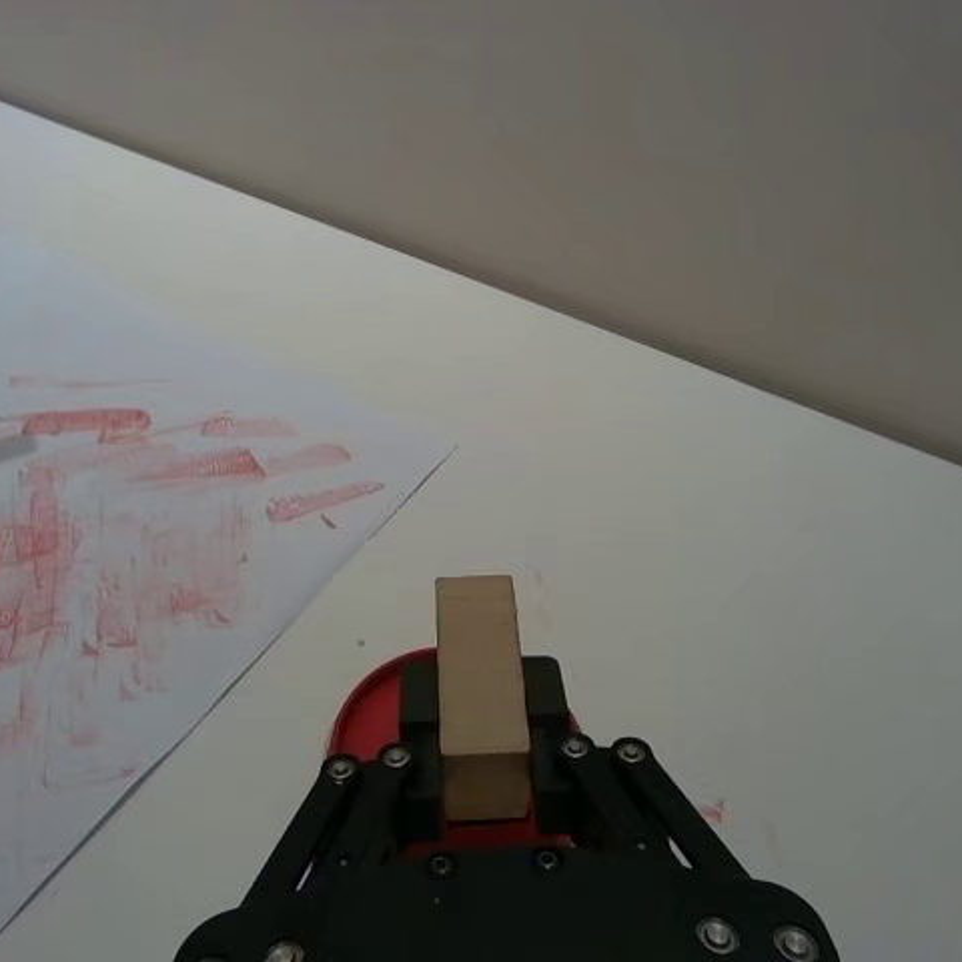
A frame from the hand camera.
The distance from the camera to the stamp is 6 in.
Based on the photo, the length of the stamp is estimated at 2 in.
